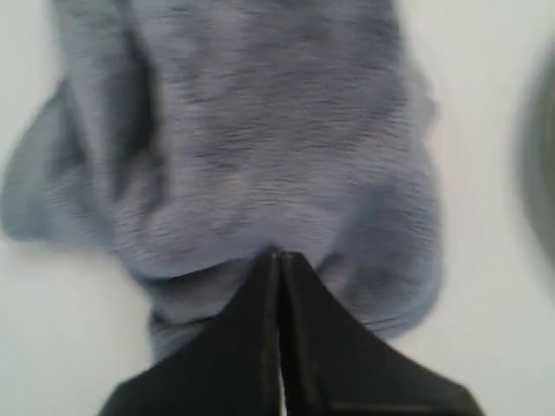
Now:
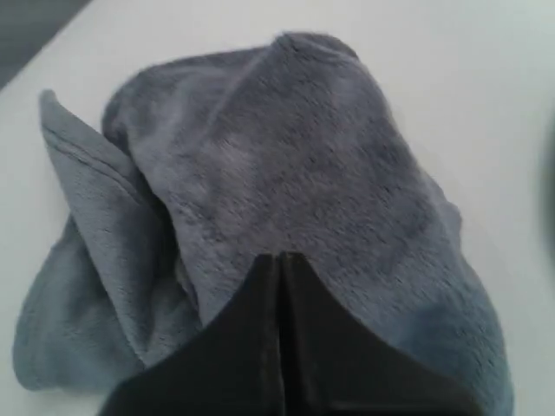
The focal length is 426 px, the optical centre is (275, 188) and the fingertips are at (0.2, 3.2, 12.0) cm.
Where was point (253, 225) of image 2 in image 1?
[232, 90]
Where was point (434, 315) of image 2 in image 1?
[380, 195]
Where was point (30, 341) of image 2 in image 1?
[14, 192]
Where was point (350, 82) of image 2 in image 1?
out of view
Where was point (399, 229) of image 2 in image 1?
[367, 109]
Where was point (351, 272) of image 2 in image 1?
[312, 146]
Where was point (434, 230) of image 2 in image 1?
[400, 114]
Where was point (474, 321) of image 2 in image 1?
[417, 206]
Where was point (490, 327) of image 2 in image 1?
[432, 213]
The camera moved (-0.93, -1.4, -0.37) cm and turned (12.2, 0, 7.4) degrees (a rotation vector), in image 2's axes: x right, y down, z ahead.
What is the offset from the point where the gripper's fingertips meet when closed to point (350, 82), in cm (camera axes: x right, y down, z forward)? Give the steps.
In image 1: out of view, so can't triangulate
Estimated depth: about 17.1 cm
Right of the camera = (x - centre x) * depth / focal length = (350 - 275) * 17.1 / 426 = 3.0 cm
Down from the camera = (y - centre y) * depth / focal length = (82 - 188) * 17.1 / 426 = -4.3 cm
From the fingertips = (right, down, depth) - fingertips = (3.0, -4.3, 17.1) - (0.2, 3.2, 12.0) = (2.8, -7.5, 5.1) cm
Is that point where the fingertips would close? no
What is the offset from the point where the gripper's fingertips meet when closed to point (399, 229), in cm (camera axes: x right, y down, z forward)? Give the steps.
In image 1: (367, 109)
Lens distortion: small
With the camera's turn undone = (367, 109) rotated by (-12.2, 0, -7.4) degrees = (360, 189)
Shift in y = 189 - 229 = -40 px
Pixels from centre = 189 - 188 = 1 px
Depth = (focal length * move down - pixels from centre * move ahead) / shift = (426 * (-1.4) - 1 * (-0.37)) / (-40) = (-596.4 - (-0.37)) / (-40) = -596.03 / (-40) = 14.9 cm
Right of the camera = (x - centre x) * depth / focal length = (399 - 275) * 14.9 / 426 = 4.3 cm
Down from the camera = (y - centre y) * depth / focal length = (229 - 188) * 14.9 / 426 = 1.4 cm
From the fingertips = (right, down, depth) - fingertips = (4.3, 1.4, 14.9) - (0.2, 3.2, 12.0) = (4.1, -1.8, 2.9) cm
Is that point where the fingertips would close? no
